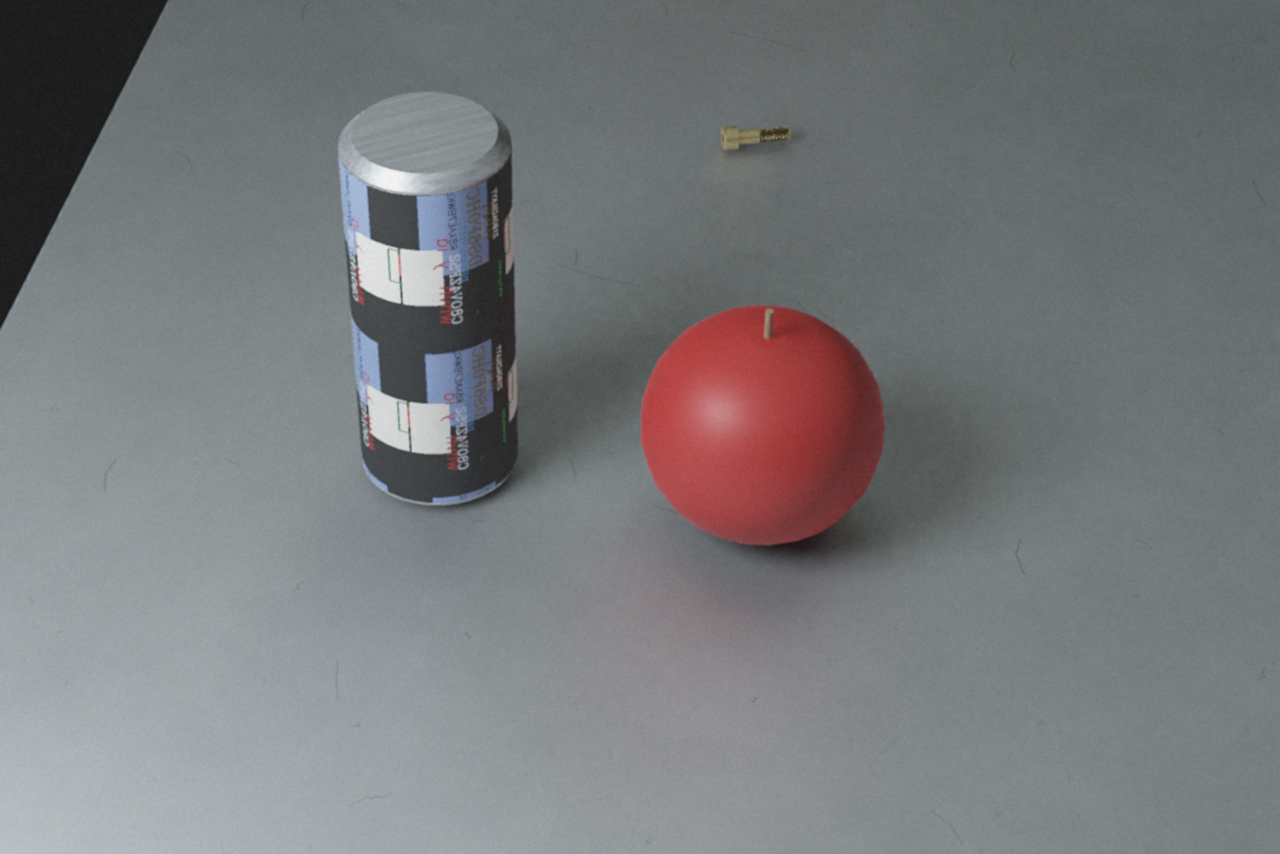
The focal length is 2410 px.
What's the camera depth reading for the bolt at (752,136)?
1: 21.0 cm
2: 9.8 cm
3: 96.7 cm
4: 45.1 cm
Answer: 3
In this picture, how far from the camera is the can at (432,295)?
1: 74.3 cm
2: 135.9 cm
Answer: 1
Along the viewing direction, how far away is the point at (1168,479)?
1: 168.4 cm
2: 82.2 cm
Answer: 2
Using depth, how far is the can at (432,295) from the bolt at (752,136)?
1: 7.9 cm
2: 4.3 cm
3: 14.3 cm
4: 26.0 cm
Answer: 4
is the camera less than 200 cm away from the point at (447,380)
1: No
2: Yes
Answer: 2
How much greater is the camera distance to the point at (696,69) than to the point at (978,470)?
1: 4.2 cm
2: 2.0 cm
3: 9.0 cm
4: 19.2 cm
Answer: 4
